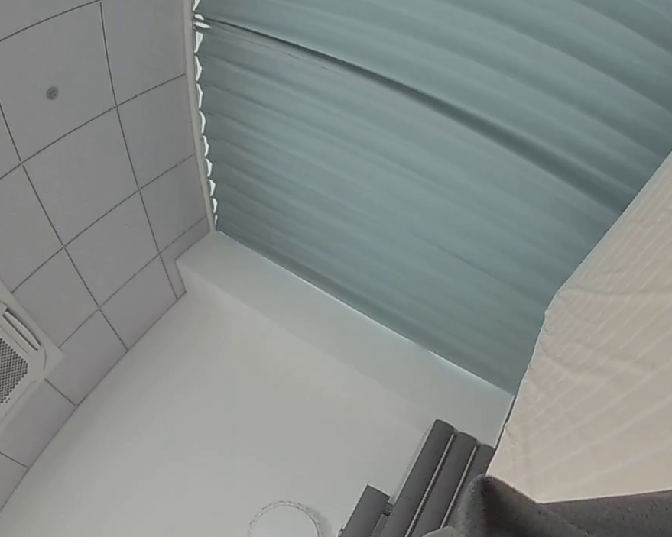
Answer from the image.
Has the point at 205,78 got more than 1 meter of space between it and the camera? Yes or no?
Yes.
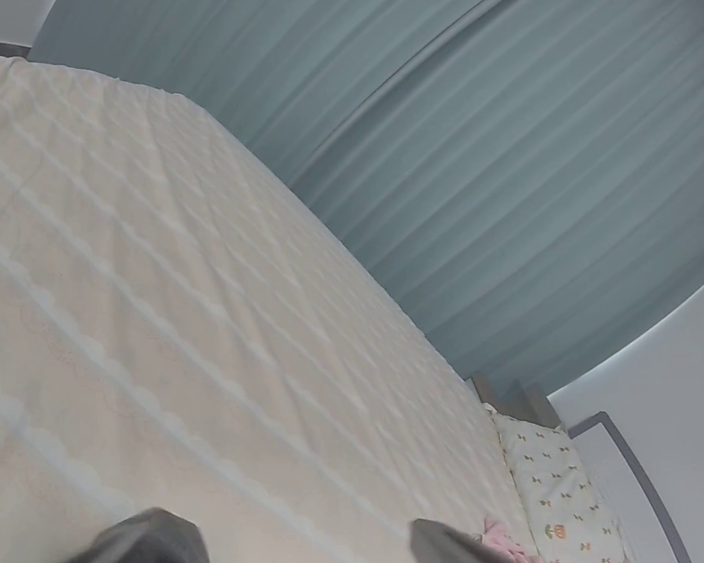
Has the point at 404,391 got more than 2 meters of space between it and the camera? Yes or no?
No.
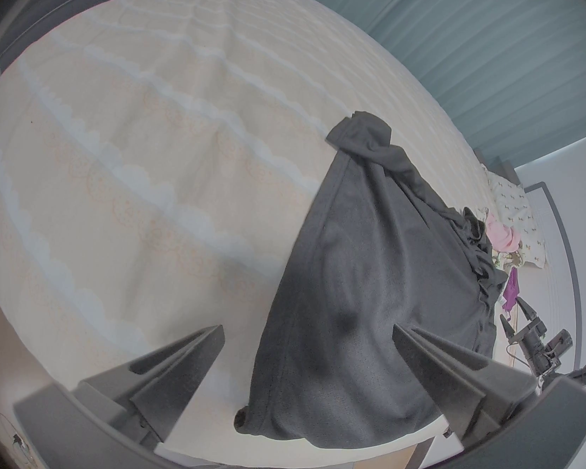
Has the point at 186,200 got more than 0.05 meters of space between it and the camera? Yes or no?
Yes.
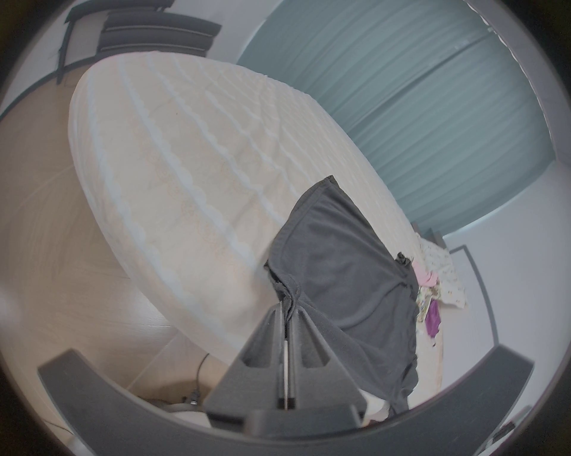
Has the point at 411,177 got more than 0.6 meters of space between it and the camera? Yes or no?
Yes.
